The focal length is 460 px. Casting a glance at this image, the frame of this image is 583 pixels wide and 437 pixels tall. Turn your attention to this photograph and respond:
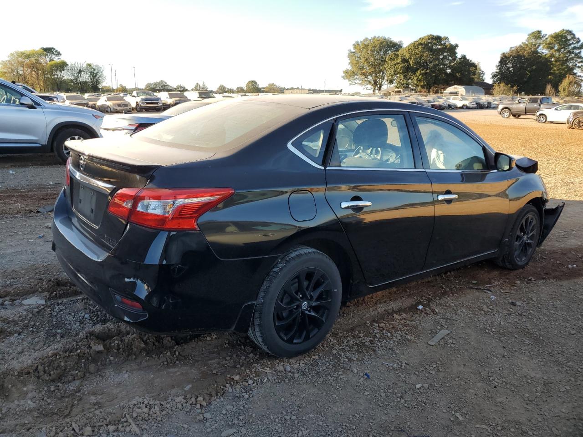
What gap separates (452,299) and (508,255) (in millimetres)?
948

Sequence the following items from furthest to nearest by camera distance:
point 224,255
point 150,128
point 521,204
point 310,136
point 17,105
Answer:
point 17,105, point 521,204, point 150,128, point 310,136, point 224,255

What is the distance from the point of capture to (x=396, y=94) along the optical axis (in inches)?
2972

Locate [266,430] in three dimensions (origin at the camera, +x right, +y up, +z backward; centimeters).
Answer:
(-13, -114, -247)

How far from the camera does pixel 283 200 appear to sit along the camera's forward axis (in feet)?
8.98

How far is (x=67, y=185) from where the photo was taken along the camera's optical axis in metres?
3.30

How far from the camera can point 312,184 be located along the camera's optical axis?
9.45 feet

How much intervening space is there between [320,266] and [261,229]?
1.81 feet

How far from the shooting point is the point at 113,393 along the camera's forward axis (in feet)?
8.70

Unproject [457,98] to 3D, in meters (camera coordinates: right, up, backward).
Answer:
(20.09, 14.62, -55.72)

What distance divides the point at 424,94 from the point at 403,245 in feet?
238

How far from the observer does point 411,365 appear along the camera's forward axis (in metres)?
3.12

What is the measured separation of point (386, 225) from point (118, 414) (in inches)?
81.3

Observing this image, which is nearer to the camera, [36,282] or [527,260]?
[36,282]

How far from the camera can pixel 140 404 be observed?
2.58 meters

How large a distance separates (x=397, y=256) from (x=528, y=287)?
1.86 metres

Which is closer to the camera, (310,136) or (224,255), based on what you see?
(224,255)

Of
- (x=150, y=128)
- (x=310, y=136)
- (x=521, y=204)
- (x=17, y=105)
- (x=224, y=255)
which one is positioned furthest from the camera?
(x=17, y=105)

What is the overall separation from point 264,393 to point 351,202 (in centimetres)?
132

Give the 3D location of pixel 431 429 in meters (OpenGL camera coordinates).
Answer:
(0.77, -1.17, -2.53)

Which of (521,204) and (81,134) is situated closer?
(521,204)

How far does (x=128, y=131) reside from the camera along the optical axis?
28.5 ft

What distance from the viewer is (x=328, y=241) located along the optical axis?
3.00 meters
